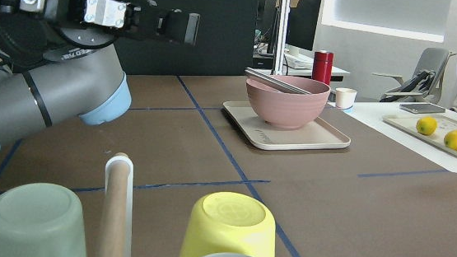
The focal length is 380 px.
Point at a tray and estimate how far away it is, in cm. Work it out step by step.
Location: (318, 135)
Edge pixels: (235, 121), (346, 145)
Size in the image = √((346 - 235)² + (145 - 121)²) = 114 px
Physical size ≈ 25.3 cm
Distance = focal length × physical size / size in the image = 380 × 25.3 / 114 = 84.3 cm
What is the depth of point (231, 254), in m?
0.22
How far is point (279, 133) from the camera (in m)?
0.85
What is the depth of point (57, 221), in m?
0.20
